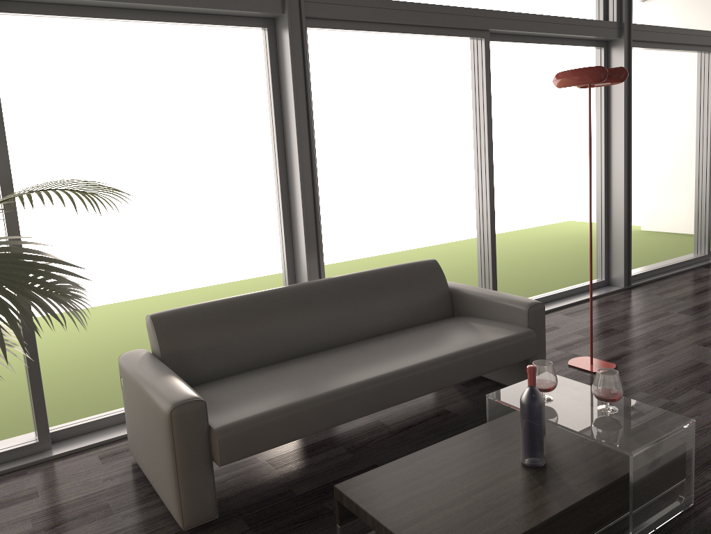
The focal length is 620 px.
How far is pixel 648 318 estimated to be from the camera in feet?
15.5

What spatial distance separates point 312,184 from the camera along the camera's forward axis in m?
3.75

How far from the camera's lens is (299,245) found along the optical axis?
380 centimetres

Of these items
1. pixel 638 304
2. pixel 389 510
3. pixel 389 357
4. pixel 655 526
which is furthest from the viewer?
pixel 638 304

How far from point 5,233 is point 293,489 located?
6.05ft

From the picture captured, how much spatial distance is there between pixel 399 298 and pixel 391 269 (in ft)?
0.62

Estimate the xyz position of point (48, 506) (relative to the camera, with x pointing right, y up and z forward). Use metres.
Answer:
(-1.31, -1.12, 2.63)

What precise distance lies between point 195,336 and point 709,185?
5.79 metres

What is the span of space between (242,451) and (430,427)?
3.71 ft

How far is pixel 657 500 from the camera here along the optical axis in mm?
2192

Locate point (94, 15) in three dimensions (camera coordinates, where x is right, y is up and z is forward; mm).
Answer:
(-1327, 1153, 3123)

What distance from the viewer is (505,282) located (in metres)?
6.21

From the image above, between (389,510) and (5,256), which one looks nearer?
(5,256)

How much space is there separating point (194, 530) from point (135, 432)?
588 millimetres

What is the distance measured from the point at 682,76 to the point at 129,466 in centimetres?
820

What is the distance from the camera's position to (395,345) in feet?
10.4

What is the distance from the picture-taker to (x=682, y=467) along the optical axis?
2268mm

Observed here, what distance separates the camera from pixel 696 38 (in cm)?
598

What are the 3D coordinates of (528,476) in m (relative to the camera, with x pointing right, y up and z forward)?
(0.61, -0.82, 2.16)

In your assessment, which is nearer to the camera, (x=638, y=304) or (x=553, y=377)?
(x=553, y=377)

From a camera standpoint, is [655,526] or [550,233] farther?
[550,233]

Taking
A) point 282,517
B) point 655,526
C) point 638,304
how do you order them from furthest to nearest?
point 638,304
point 282,517
point 655,526

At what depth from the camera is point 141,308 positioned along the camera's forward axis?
612cm
